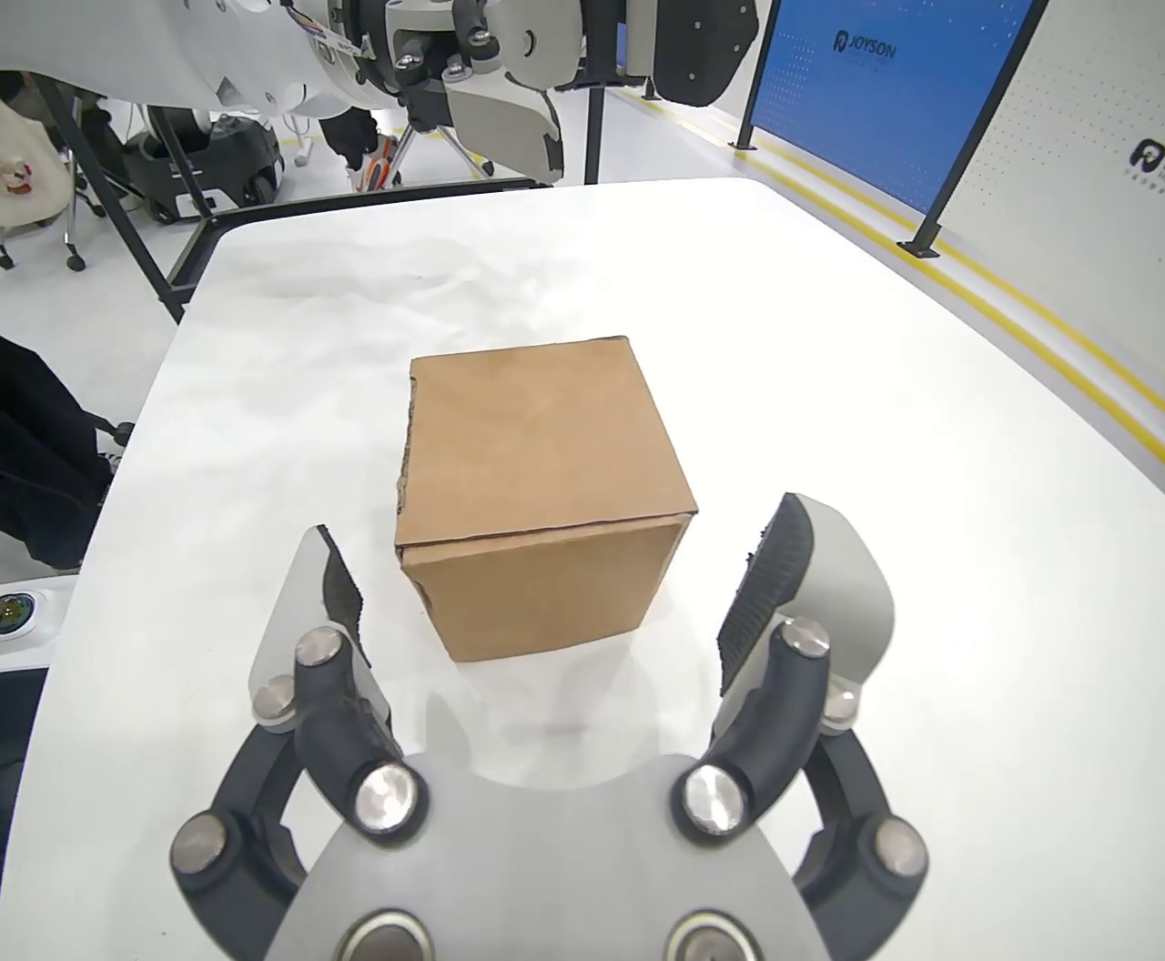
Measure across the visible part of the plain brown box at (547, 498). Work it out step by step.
Real size ≈ 7.8 cm
Edges: (398, 514), (687, 484)
Size in pixels = √((687 − 398)² + (514 − 484)²) = 291 px
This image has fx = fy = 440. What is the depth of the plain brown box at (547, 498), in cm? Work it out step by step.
Depth = focal length × real size / size in pixels = 440 × 7.8 / 291 = 11.8 cm
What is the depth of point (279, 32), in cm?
20.0
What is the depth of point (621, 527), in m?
0.115
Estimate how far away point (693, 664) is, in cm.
17.8
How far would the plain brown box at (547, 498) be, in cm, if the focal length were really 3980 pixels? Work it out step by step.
Depth = focal length × real size / size in pixels = 3980 × 7.8 / 291 = 106.7 cm
